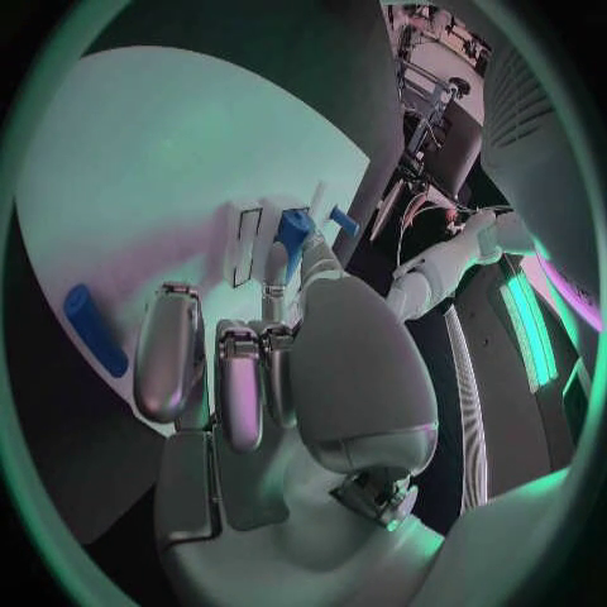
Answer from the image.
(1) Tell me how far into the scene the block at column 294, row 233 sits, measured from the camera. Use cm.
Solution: 12 centimetres.
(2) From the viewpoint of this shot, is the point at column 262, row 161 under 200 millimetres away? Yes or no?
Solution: Yes.
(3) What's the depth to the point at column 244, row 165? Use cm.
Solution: 9 centimetres.
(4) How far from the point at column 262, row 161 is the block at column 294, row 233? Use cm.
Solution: 5 centimetres.
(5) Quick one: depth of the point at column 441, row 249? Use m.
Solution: 0.33 metres.
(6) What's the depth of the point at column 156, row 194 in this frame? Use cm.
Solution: 6 centimetres.
